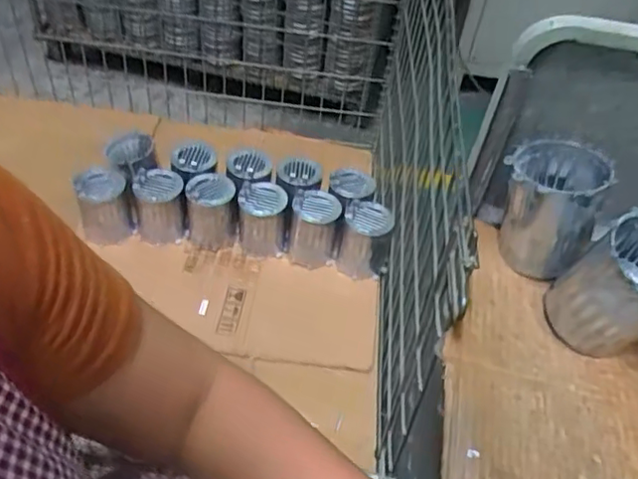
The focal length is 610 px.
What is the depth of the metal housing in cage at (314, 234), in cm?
114.7
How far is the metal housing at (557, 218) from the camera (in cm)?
63.2
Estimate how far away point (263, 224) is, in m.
1.10
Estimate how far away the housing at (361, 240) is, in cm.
114.2
